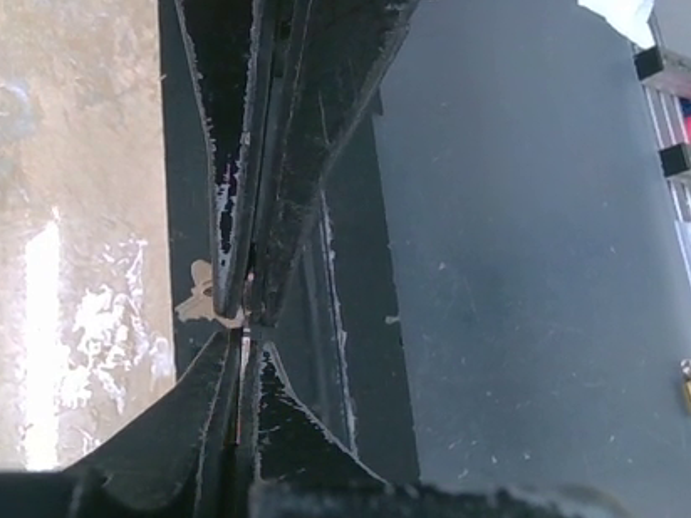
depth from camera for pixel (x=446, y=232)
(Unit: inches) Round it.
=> About 19 in
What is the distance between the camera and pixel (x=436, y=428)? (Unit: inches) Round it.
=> About 17 in
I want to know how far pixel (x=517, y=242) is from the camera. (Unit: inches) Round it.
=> About 21 in
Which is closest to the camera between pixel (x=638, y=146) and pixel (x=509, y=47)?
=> Pixel (x=509, y=47)
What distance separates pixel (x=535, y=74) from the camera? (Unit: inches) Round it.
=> About 24 in
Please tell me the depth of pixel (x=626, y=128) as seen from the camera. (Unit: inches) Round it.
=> About 27 in
